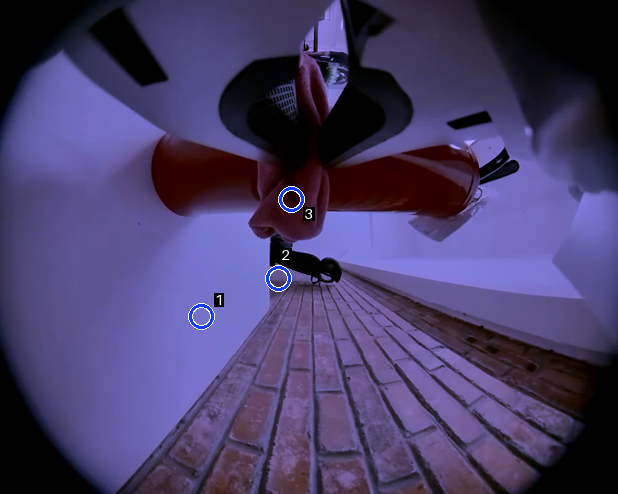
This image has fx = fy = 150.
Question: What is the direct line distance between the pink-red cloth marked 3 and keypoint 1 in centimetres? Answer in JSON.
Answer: {"estimate_cm": 25.0}

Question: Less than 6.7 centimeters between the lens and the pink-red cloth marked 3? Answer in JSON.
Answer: {"estimate": false}

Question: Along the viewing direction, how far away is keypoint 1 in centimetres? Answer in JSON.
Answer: {"estimate_cm": 19.1}

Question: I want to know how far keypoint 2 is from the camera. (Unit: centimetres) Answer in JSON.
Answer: {"estimate_cm": 143.4}

